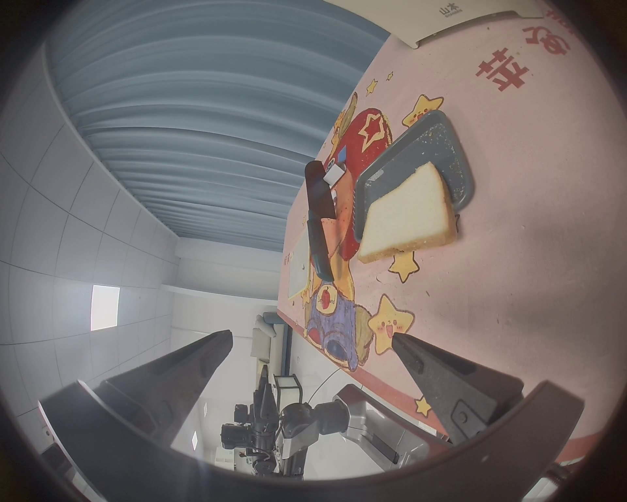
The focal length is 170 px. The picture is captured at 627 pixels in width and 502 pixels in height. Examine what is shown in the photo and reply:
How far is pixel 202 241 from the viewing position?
132.37 inches

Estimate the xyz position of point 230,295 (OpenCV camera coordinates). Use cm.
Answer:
(-180.4, 97.1, 339.4)

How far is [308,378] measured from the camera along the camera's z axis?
232.5cm

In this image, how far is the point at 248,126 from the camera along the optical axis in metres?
0.878

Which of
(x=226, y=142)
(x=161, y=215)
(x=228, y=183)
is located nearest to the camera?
(x=226, y=142)

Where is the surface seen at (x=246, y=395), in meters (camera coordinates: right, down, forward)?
(-1.606, 3.470, 3.116)

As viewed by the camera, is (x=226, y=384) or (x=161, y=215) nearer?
(x=161, y=215)

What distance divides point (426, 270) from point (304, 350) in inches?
121.05

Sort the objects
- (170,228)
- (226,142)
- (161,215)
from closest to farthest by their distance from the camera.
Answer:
(226,142)
(161,215)
(170,228)

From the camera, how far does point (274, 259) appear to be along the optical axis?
384.4cm

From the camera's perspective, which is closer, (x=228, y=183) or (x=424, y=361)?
(x=424, y=361)

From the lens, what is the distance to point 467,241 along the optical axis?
96 millimetres

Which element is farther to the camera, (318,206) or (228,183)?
(228,183)

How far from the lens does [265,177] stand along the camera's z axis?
1381mm

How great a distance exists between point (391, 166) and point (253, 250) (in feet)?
12.510

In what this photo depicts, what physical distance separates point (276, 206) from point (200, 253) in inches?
102.94

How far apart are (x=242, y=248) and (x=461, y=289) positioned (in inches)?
154.38

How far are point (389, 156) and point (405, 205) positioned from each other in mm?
90

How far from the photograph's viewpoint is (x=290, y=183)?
1.453 metres

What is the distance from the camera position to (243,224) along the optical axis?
7.873ft

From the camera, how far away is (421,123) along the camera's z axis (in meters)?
0.126

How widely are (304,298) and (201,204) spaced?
208.5 centimetres

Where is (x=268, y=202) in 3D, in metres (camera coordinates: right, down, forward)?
(-0.496, -0.527, 1.802)
